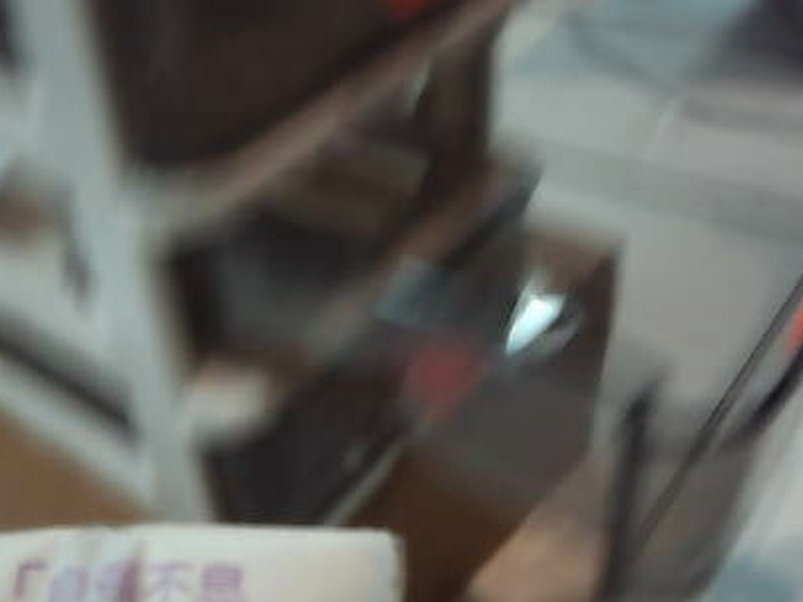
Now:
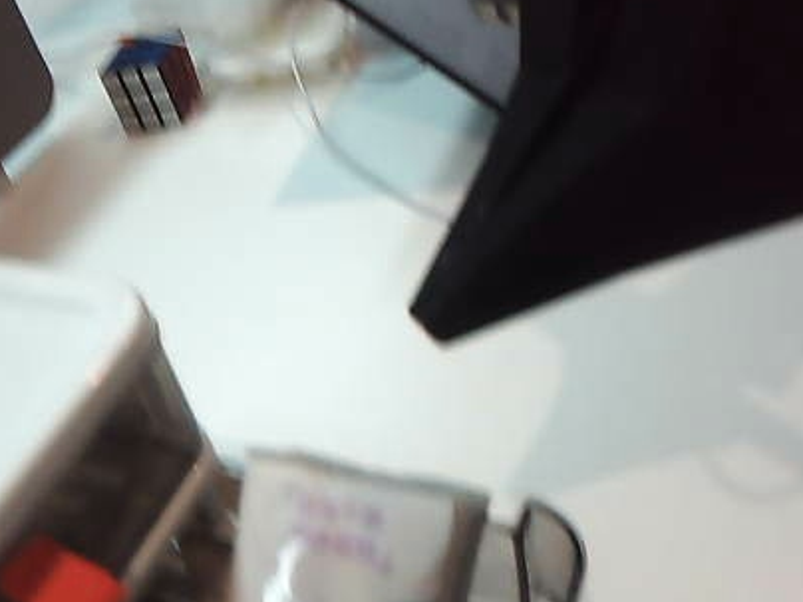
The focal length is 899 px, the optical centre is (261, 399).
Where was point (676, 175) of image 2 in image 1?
out of view
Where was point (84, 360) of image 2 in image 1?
out of view
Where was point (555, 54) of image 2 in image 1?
moved
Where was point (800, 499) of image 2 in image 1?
out of view
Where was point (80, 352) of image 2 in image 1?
out of view
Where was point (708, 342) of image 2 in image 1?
out of view
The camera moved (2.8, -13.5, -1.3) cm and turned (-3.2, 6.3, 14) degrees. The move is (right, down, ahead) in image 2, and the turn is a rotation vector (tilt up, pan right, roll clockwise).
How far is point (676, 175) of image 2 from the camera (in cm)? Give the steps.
Same point in image 1: out of view, so can't triangulate
Depth ≈ 17.0 cm
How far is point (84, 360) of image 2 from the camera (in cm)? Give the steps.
Same point in image 1: out of view, so can't triangulate
Depth ≈ 19.1 cm
